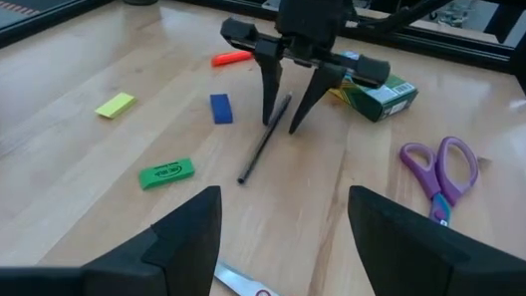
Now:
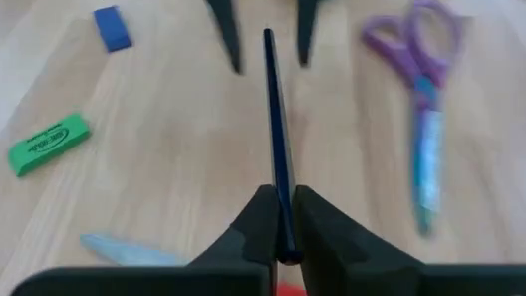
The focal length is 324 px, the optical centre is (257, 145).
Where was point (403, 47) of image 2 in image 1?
[429, 169]
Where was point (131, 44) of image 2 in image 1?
[231, 122]
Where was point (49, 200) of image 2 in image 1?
[160, 209]
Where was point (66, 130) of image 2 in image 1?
[180, 167]
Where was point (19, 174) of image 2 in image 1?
[144, 188]
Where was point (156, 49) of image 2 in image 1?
[248, 129]
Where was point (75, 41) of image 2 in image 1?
[194, 111]
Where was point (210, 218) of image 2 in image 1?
[264, 251]
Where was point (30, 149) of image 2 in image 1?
[155, 174]
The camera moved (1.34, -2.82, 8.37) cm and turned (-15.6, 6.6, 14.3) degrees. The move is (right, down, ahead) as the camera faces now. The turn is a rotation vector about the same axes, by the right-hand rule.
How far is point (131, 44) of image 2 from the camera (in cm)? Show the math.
Match in image 1: (231, 122)
Lens distortion: small
Corrected for the turn = (231, 122) rotated by (15.6, -6.6, -14.3) degrees = (174, 42)
Shift in x = 174 − 131 = 43 px
Pixels from centre = 174 − 257 = -83 px
Depth = (focal length × move right − pixels from centre × move ahead) ÷ shift = (324 × 1.34 − (-83) × 8.37) ÷ 43 = (434.16 − (-694.71)) ÷ 43 = 1128.87 ÷ 43 = 26.3 cm
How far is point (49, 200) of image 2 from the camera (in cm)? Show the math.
Match in image 1: (160, 209)
Lens distortion: small
Corrected for the turn = (160, 209) rotated by (15.6, -6.6, -14.3) degrees = (129, 148)
Shift in x = 129 − 49 = 80 px
Pixels from centre = 129 − 257 = -128 px
Depth = (focal length × move right − pixels from centre × move ahead) ÷ shift = (324 × 1.34 − (-128) × 8.37) ÷ 80 = (434.16 − (-1071.36)) ÷ 80 = 1505.52 ÷ 80 = 18.8 cm
